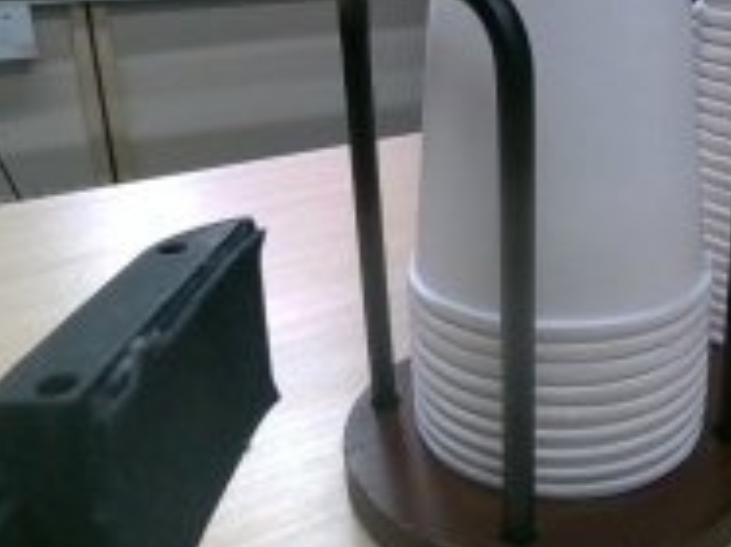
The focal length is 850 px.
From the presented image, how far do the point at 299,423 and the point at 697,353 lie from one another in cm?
11.7

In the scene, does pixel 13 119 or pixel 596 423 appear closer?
pixel 596 423

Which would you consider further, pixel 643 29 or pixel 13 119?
pixel 13 119

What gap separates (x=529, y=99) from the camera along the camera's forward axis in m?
0.142

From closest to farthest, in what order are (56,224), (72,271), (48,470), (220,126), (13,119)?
(48,470)
(72,271)
(56,224)
(13,119)
(220,126)

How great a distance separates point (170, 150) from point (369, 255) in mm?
1541

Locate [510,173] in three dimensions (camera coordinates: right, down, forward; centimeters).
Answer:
(2.6, -1.8, 14.7)

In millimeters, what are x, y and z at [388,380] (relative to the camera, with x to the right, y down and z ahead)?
(7, 29, 232)

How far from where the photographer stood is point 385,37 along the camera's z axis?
1843 millimetres

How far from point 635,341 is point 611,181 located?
36mm

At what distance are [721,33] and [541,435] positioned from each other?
0.123 metres

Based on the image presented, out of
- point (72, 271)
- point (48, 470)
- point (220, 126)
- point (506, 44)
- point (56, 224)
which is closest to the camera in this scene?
point (48, 470)

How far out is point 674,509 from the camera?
0.602 ft

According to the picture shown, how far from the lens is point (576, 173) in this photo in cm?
16.8

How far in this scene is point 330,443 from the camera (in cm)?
24.3

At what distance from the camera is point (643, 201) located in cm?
17.1

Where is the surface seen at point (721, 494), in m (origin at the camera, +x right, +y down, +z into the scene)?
(0.081, 0.051, 0.186)

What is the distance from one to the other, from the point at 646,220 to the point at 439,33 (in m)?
0.060

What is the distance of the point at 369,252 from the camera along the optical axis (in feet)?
0.711

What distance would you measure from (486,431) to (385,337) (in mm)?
46

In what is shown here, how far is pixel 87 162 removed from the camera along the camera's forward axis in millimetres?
1621

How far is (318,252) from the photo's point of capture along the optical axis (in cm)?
38.2

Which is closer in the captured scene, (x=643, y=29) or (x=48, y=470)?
(x=48, y=470)
